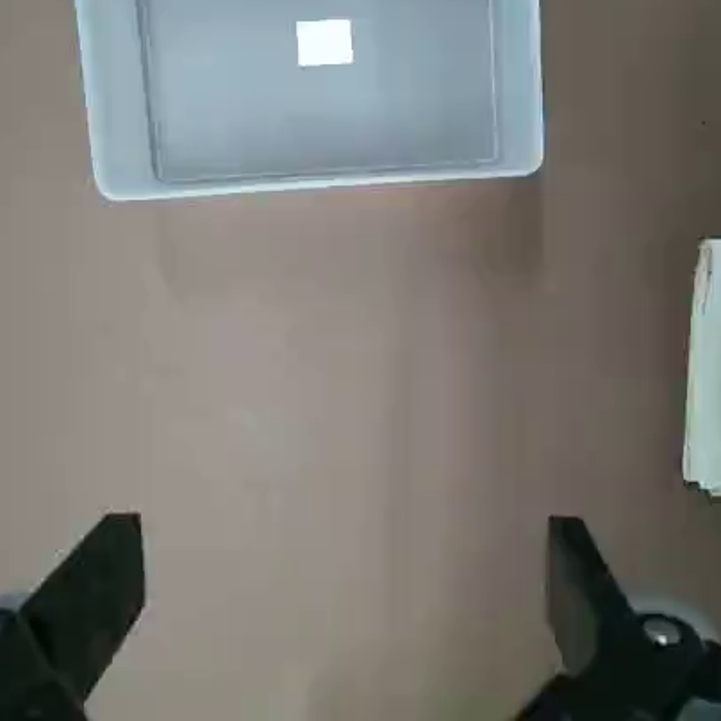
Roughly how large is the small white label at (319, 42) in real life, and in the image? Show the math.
Physical size ≈ 4.5 cm
Endpoints: (299, 44), (352, 41)
Size in pixels = sqrt((352 - 299)^2 + (44 - 41)^2) = 53 px
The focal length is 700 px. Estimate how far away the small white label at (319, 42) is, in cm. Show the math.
Distance from the camera = focal length * physical size / size in pixels = 700 * 4.5 / 53 = 59.4 cm
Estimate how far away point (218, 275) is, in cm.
60.4
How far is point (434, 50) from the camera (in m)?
0.582
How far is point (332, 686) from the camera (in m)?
0.661
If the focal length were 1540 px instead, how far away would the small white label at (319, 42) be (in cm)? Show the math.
Distance from the camera = focal length * physical size / size in pixels = 1540 * 4.5 / 53 = 130.8 cm
